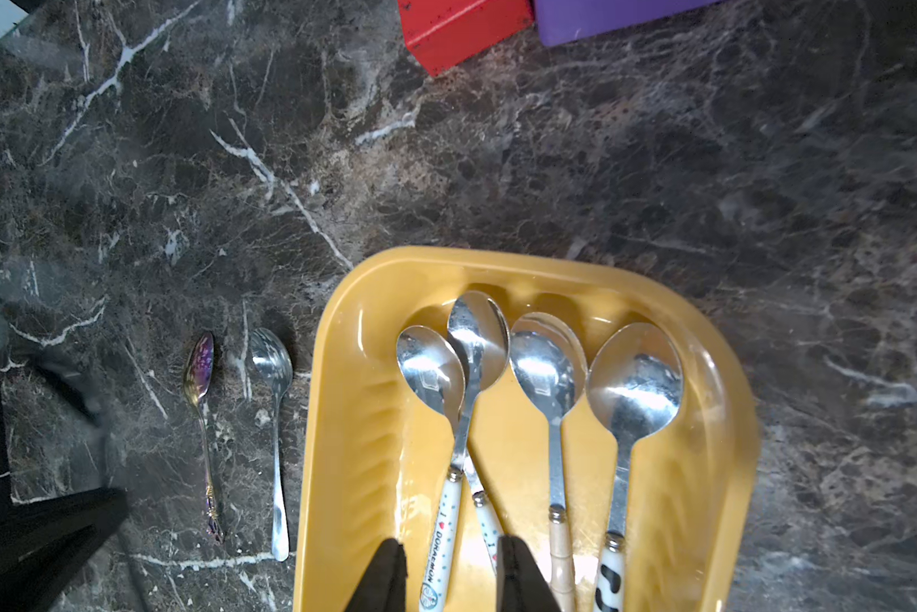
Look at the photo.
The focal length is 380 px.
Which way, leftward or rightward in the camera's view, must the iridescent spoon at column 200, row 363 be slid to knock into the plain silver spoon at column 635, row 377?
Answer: rightward
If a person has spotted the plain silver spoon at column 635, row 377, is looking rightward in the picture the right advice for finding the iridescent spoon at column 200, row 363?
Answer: no
